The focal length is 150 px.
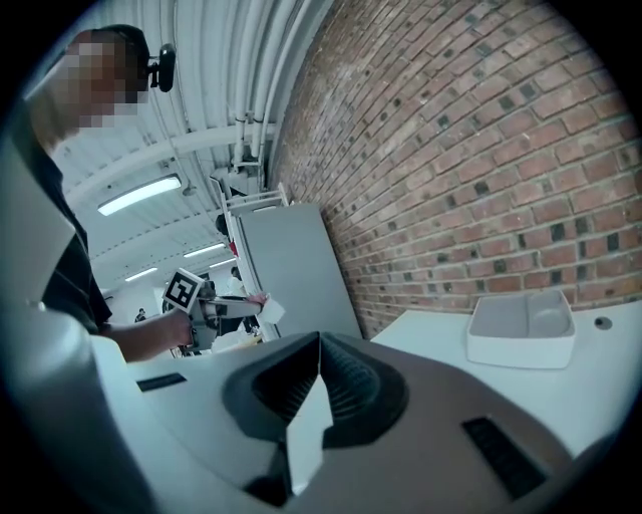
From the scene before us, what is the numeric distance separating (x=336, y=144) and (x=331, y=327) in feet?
3.537

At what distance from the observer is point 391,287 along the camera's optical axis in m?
0.714

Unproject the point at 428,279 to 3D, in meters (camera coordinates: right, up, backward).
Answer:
(0.424, -0.094, -0.528)

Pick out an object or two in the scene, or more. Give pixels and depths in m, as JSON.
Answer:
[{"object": "flower", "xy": [273, 312], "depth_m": 0.301}]

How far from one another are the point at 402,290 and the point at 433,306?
0.160m

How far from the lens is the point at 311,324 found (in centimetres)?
82.7

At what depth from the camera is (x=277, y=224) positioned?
0.840m

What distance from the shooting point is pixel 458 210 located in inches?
14.54

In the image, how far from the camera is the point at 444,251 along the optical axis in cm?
44.6

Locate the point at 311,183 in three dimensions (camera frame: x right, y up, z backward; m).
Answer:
(-0.082, 0.557, -1.090)

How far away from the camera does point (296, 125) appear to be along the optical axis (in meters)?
1.024

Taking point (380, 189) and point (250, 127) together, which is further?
point (250, 127)

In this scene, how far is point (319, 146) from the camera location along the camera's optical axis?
865 mm

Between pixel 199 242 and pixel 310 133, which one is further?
pixel 199 242

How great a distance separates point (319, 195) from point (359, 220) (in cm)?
42.5

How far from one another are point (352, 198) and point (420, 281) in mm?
529

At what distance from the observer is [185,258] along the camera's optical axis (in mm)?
3548

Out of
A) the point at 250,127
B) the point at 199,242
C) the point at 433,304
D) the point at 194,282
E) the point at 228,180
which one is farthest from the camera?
the point at 199,242
